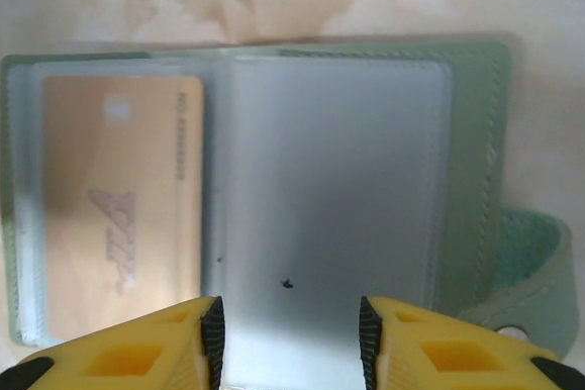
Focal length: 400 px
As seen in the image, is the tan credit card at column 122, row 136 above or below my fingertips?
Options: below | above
above
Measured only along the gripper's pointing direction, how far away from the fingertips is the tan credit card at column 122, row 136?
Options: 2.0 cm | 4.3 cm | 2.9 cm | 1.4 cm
4.3 cm
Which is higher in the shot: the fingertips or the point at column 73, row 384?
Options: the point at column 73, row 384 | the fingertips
the fingertips
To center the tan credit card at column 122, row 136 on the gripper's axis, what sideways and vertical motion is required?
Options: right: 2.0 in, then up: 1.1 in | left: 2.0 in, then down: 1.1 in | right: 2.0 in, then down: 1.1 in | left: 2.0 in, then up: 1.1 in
left: 2.0 in, then up: 1.1 in
